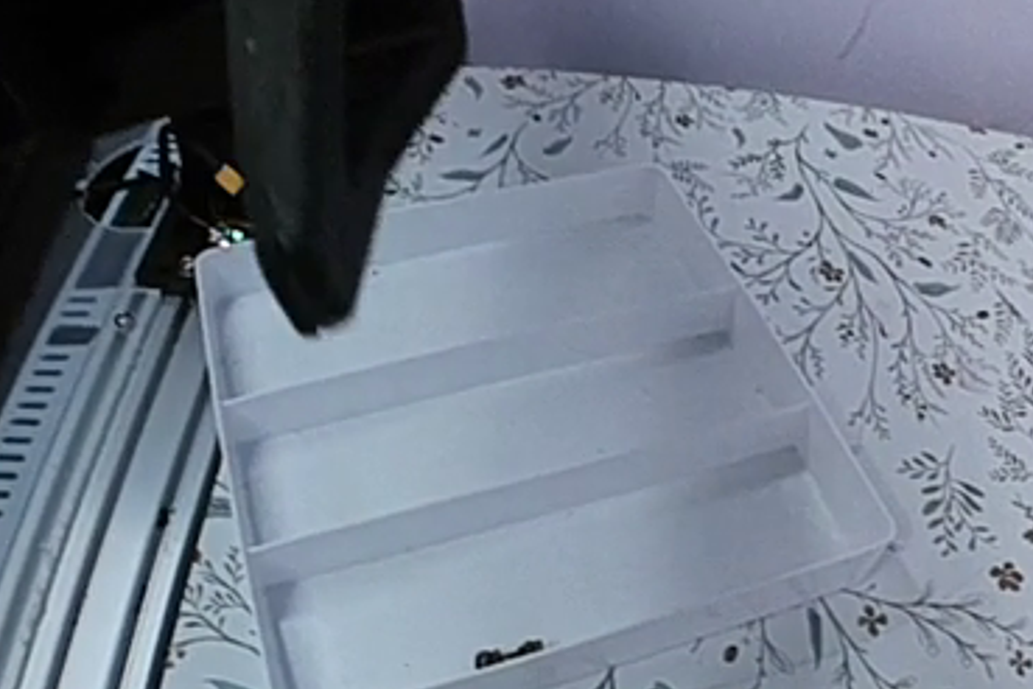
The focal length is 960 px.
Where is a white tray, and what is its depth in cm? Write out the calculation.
Location: (561, 443)
Opposite edges: (239, 506), (799, 379)
Span in the image = √((799 − 239)² + (506 − 379)²) = 574 px
Real span ≈ 26.9 cm
Distance from the camera = focal length × real span ÷ span in the image = 960 × 26.9 ÷ 574 = 45.0 cm
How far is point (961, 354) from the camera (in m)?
0.502
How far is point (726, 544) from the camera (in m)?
0.421
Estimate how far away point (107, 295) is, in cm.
49.4
